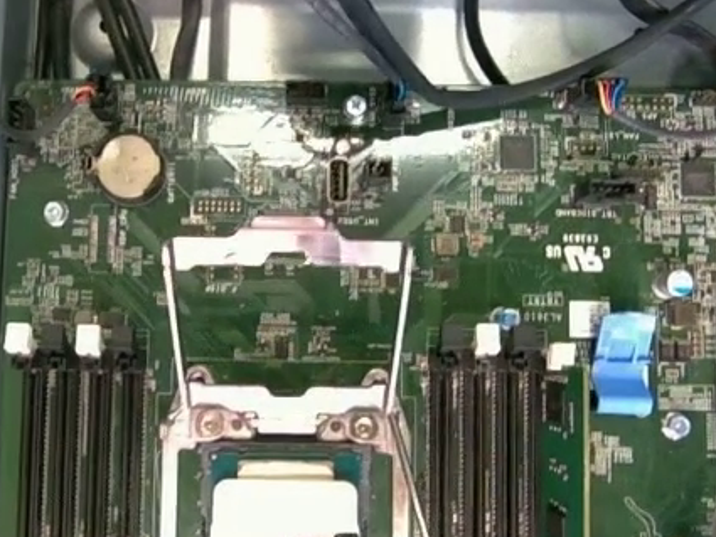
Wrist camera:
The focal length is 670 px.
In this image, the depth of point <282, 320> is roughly 21 centimetres.
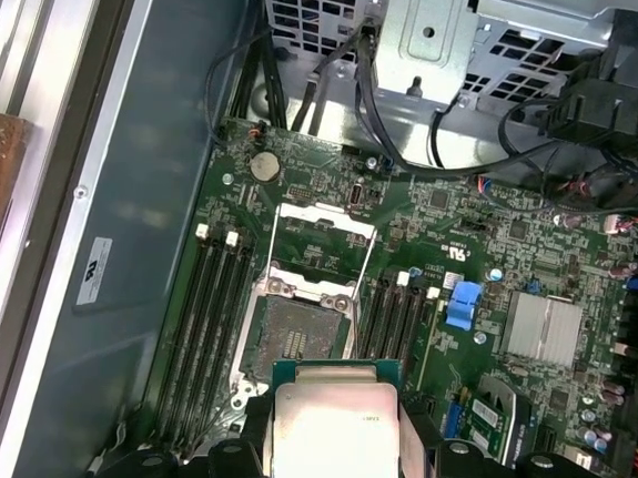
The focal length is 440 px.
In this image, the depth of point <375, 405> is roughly 15 centimetres.
